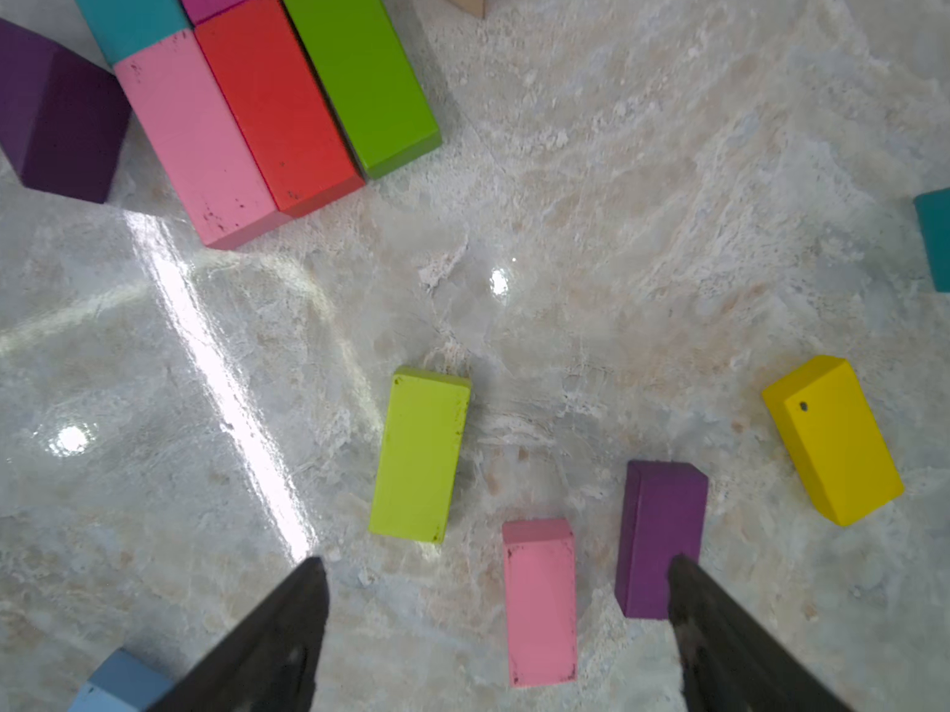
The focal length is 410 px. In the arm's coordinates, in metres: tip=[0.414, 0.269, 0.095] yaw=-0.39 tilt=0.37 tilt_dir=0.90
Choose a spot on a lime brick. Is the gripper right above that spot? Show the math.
Lime brick: at (420, 453)
Spot straight below the gripper: (486, 449)
Offset right in the picture: about -0.027 m
Offset up in the picture: about 0.004 m
Picture right, in the arm's axes = (cos(yaw), sin(yaw)) = (cos(-0.39), sin(-0.39)) = (0.925, -0.380)
Picture up, in the arm's axes = (-sin(yaw), cos(yaw)) = (0.380, 0.925)
Move = offset right * picture right + offset up * picture up = -0.027 * (0.925, -0.380) + 0.004 * (0.380, 0.925) = (-0.023, 0.014) m
Target = tip + move = (0.414, 0.269) + (-0.023, 0.014) = (0.391, 0.283) m
Length of the move = sqrt((-0.023)^2 + 0.014^2) = 0.027 m
Lined up (within 0.02 m)? 0.027 >= 0.02, so no
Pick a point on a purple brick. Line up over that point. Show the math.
Purple brick: at (660, 536)
Spot straight below the gripper: (486, 449)
Offset right in the picture: about 0.071 m
Offset up in the picture: about -0.031 m
Picture right, in the arm's axes = (cos(yaw), sin(yaw)) = (cos(-0.39), sin(-0.39)) = (0.925, -0.380)
Picture up, in the arm's axes = (-sin(yaw), cos(yaw)) = (0.380, 0.925)
Move = offset right * picture right + offset up * picture up = 0.071 * (0.925, -0.380) + (-0.031) * (0.380, 0.925) = (0.054, -0.056) m
Target = tip + move = (0.414, 0.269) + (0.054, -0.056) = (0.468, 0.213) m
Length of the move = sqrt(0.054^2 + (-0.056)^2) = 0.078 m
Lined up before the move (within 0.02 m)? 0.078 >= 0.02, so no
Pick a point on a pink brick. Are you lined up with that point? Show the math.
Pink brick: at (540, 604)
Spot straight below the gripper: (486, 449)
Offset right in the picture: about 0.021 m
Offset up in the picture: about -0.056 m
Picture right, in the arm's axes = (cos(yaw), sin(yaw)) = (cos(-0.39), sin(-0.39)) = (0.925, -0.380)
Picture up, in the arm's axes = (-sin(yaw), cos(yaw)) = (0.380, 0.925)
Move = offset right * picture right + offset up * picture up = 0.021 * (0.925, -0.380) + (-0.056) * (0.380, 0.925) = (-0.002, -0.060) m
Target = tip + move = (0.414, 0.269) + (-0.002, -0.060) = (0.412, 0.209) m
Length of the move = sqrt((-0.002)^2 + (-0.060)^2) = 0.060 m
Lined up (within 0.02 m)? 0.060 >= 0.02, so no
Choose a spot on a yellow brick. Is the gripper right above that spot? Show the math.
Yellow brick: at (833, 440)
Spot straight below the gripper: (486, 449)
Offset right in the picture: about 0.141 m
Offset up in the picture: about 0.006 m
Picture right, in the arm's axes = (cos(yaw), sin(yaw)) = (cos(-0.39), sin(-0.39)) = (0.925, -0.380)
Picture up, in the arm's axes = (-sin(yaw), cos(yaw)) = (0.380, 0.925)
Move = offset right * picture right + offset up * picture up = 0.141 * (0.925, -0.380) + 0.006 * (0.380, 0.925) = (0.133, -0.048) m
Target = tip + move = (0.414, 0.269) + (0.133, -0.048) = (0.547, 0.221) m
Length of the move = sqrt(0.133^2 + (-0.048)^2) = 0.141 m
Lined up (within 0.02 m)? 0.141 >= 0.02, so no
